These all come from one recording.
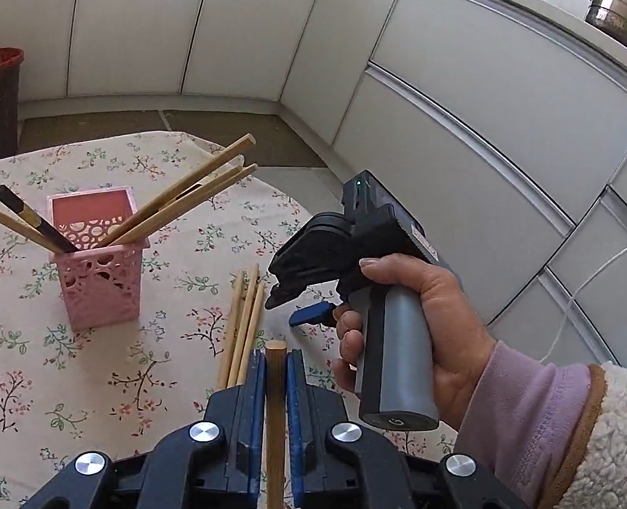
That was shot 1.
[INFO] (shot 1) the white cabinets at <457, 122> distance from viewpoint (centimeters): 78.3
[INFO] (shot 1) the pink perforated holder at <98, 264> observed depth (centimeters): 23.0
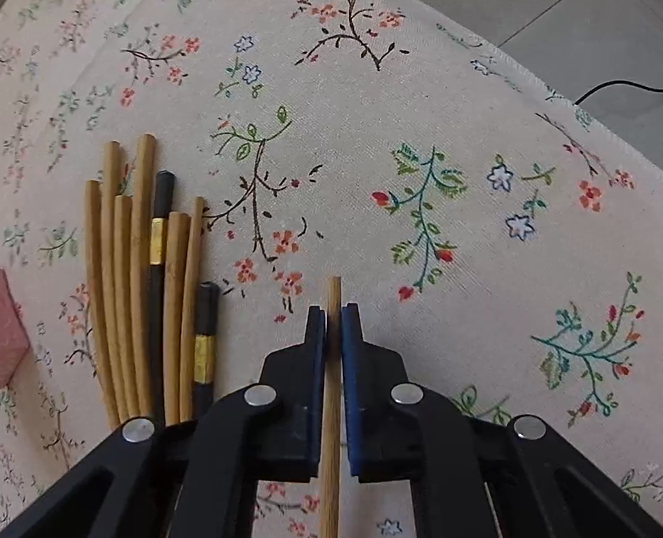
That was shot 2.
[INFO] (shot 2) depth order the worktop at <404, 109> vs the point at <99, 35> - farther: point at <99, 35>
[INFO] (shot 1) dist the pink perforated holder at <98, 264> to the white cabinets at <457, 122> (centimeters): 80.8
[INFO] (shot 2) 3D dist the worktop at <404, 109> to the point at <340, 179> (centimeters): 3.5
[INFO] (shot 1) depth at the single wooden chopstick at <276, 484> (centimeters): 12.6
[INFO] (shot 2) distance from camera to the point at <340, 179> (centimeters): 14.0
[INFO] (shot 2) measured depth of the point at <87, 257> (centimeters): 16.6
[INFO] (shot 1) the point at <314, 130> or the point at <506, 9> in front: point at <506, 9>
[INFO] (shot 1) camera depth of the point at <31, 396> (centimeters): 21.0
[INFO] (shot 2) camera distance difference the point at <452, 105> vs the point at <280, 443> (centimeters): 5.8
